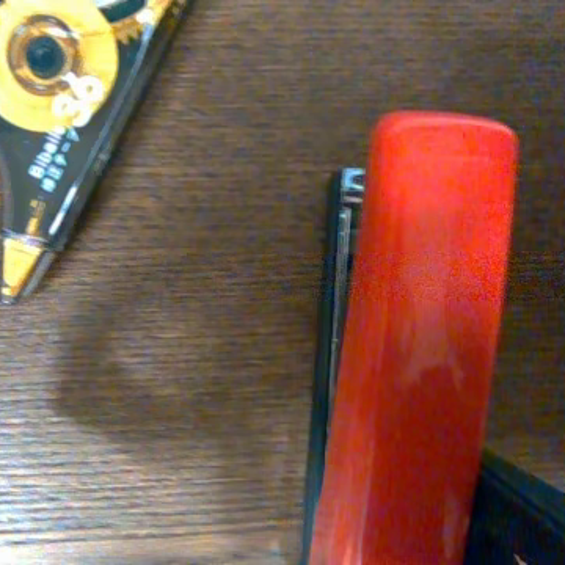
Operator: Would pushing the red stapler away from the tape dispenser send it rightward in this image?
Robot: yes
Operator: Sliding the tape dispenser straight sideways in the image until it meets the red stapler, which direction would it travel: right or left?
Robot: right
